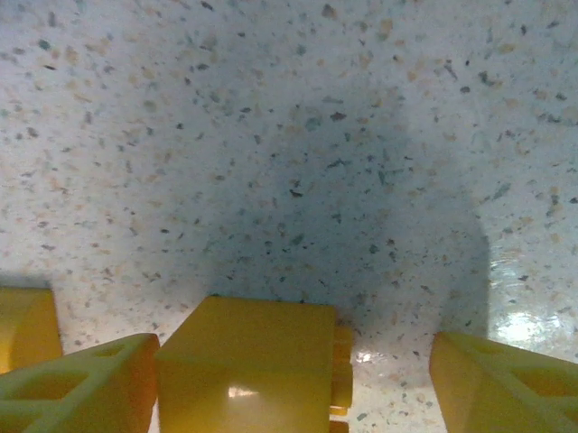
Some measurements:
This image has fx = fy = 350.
**Question:** Along the viewing direction, how far away is the point at (x=104, y=66) in centimeters? Tell me briefly.
**Answer:** About 9.5 cm from the camera.

**Question:** For this image, determine the depth of the point at (x=227, y=195). Report lengths in centimeters. Tell me briefly.
**Answer:** Depth: 9.8 cm.

**Question:** Could you estimate how far the point at (x=358, y=247) is from the camera in centimeters? Tell me briefly.
**Answer:** Close to 9.5 cm.

**Question:** Distance of the point at (x=216, y=104) from the lens in centimeters? Tell me briefly.
**Answer:** Estimated at 9.3 cm.

**Question:** Let me know the depth of the point at (x=475, y=123). Report lengths in centimeters. Tell me briefly.
**Answer:** Approximately 8.4 cm.

**Question:** Is the point at (x=377, y=49) at less than 11 cm from the camera? Write 1 for yes and 0 for no.
**Answer:** 1

